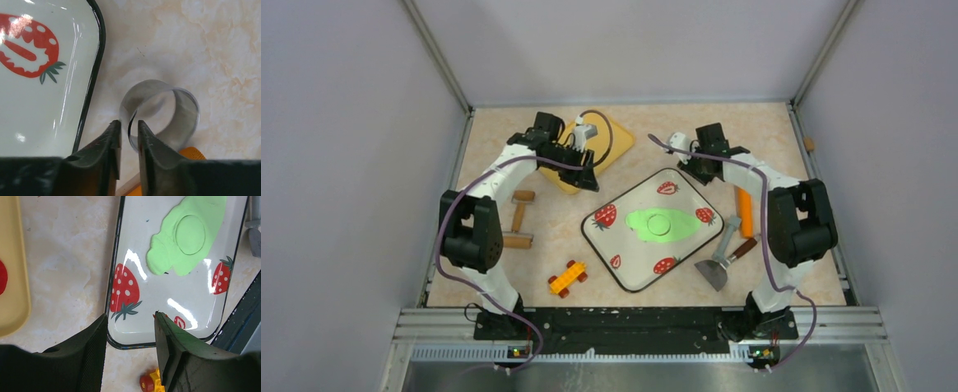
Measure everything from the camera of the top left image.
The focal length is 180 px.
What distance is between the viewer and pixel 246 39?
23.1cm

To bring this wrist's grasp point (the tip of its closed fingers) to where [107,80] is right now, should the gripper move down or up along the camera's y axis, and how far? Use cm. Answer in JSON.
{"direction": "up", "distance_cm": 4.0}

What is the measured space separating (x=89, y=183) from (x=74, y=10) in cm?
14.3

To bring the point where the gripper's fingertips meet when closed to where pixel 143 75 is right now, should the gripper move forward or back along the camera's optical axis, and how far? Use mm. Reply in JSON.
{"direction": "forward", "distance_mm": 46}

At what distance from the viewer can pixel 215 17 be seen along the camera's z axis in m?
0.20

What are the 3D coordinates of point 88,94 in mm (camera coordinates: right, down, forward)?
(-41, -3, 174)

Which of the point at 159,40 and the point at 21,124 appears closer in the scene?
the point at 21,124

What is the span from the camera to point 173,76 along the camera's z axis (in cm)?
21.0

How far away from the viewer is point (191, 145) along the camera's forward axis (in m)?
0.26

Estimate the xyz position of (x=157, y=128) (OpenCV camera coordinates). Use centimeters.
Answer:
(3.5, 3.9, 22.9)

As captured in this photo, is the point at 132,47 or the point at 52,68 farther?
the point at 132,47

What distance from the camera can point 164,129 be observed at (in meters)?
0.23

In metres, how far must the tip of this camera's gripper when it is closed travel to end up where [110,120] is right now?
0.05

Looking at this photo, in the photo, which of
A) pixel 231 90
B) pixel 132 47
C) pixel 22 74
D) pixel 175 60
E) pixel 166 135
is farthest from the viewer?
pixel 231 90

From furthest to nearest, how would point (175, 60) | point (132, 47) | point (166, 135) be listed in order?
1. point (166, 135)
2. point (175, 60)
3. point (132, 47)

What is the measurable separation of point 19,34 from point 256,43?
28.4 cm

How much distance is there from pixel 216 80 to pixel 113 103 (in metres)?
0.15

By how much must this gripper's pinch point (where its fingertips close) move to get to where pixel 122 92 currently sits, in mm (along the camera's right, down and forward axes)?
(-7, -28, 44)

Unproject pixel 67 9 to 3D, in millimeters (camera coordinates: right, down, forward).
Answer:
(-52, -73, 146)

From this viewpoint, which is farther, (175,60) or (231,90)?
(231,90)

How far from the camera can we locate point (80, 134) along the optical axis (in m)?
0.18

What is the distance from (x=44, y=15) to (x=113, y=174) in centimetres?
13.3

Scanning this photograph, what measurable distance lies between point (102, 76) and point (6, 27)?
0.09 meters

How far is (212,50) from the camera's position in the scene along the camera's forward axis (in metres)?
0.22

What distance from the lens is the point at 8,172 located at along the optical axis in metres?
0.03

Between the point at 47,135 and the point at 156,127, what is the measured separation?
0.13 m

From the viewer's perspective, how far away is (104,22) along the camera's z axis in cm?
15.7
